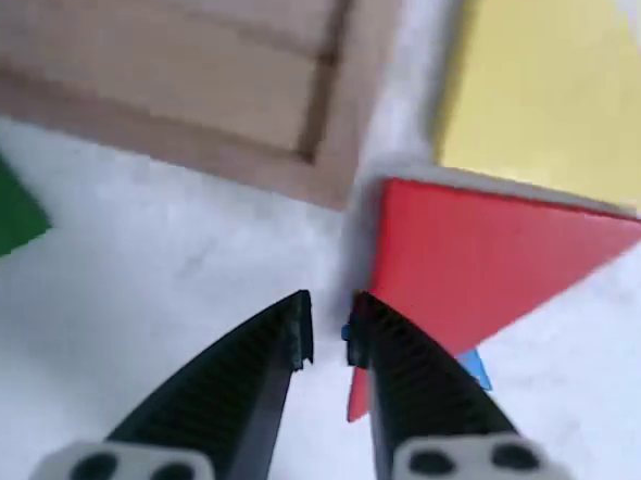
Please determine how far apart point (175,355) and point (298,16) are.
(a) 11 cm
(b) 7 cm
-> a
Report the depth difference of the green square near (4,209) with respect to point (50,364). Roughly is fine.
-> -3 cm
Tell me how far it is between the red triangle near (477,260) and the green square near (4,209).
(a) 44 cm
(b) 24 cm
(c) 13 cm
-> c
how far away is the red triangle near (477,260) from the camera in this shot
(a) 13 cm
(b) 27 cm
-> a
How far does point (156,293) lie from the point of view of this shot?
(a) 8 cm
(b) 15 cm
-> b
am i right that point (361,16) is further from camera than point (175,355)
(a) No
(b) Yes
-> a
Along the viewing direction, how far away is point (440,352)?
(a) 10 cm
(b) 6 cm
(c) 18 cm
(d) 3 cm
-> a
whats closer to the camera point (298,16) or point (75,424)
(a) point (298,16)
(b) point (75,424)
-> a
